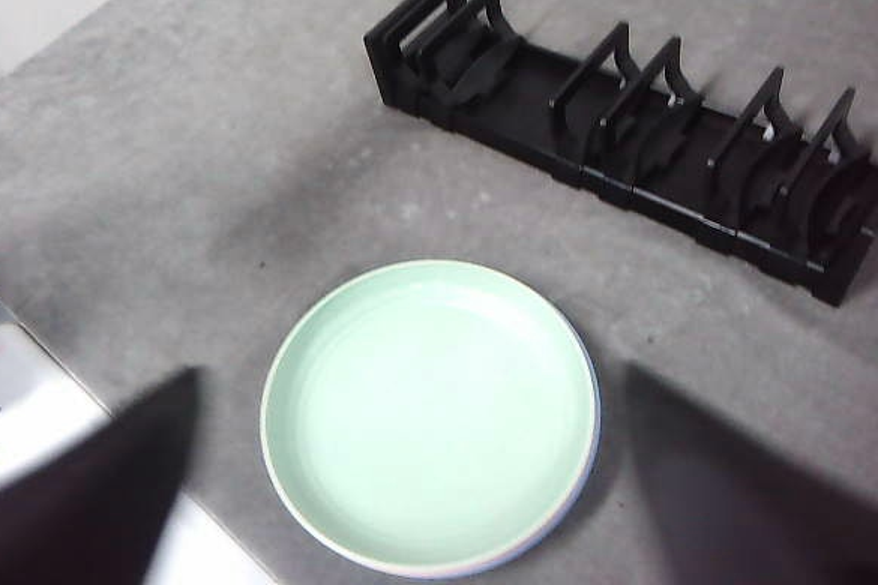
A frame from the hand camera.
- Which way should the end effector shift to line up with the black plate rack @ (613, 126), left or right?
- The side of the gripper that the black plate rack @ (613, 126) is on is the right.
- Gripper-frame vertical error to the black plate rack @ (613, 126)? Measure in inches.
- For the arm to point straight at the black plate rack @ (613, 126), its up/down shift in the gripper frame is 1.5 inches down.
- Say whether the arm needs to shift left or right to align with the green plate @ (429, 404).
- Horizontally, the green plate @ (429, 404) is offset from the gripper to the right.
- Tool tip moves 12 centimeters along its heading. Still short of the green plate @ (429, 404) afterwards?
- Yes
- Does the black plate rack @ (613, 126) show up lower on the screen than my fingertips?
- No.
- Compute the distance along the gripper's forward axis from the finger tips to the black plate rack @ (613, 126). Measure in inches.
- The forward offset of the black plate rack @ (613, 126) from the gripper's fingertips along the gripper's pointing direction is 14.3 inches.
